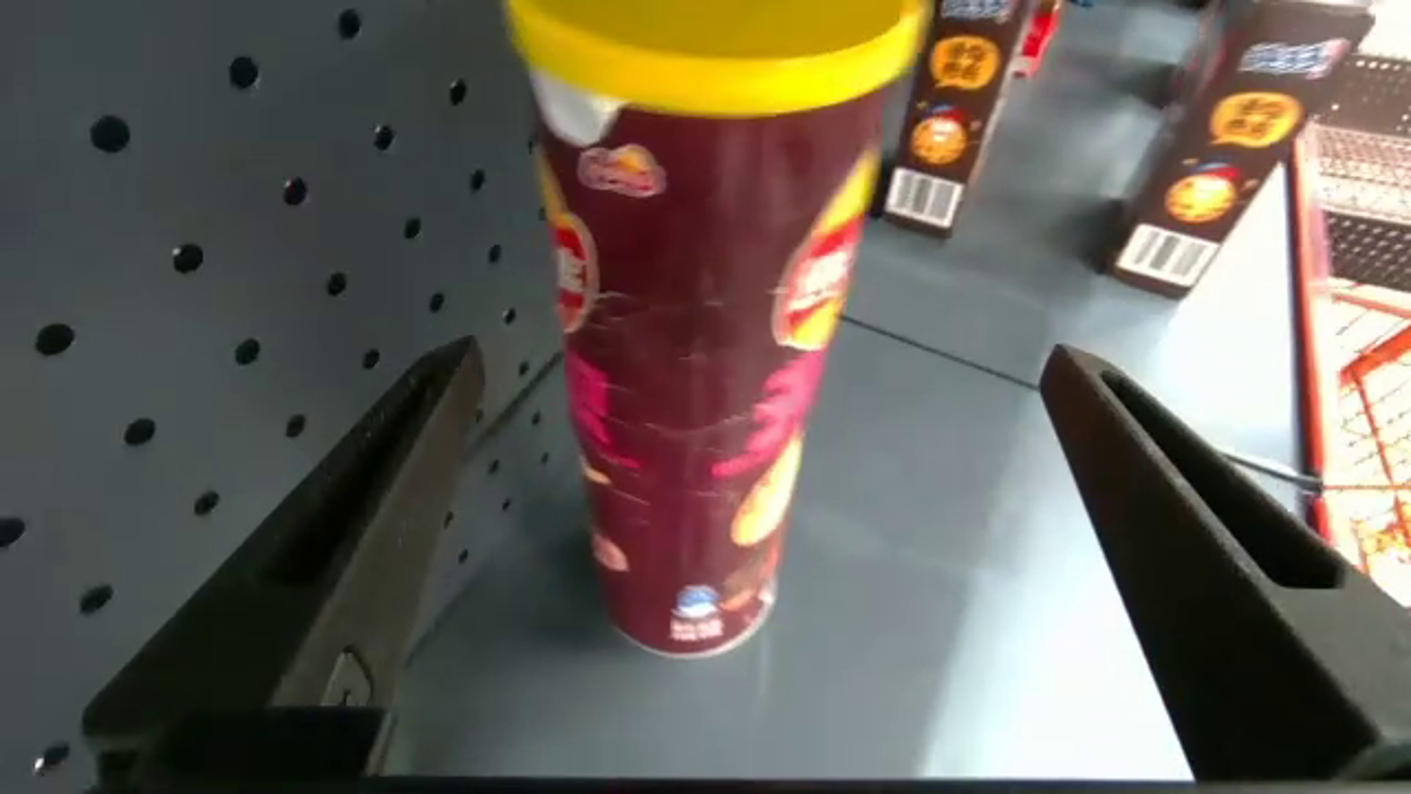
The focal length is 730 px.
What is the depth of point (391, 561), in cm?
8.9
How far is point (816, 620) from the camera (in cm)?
24.6
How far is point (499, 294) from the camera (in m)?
0.220
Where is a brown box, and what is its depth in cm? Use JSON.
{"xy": [977, 54], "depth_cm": 36.0}
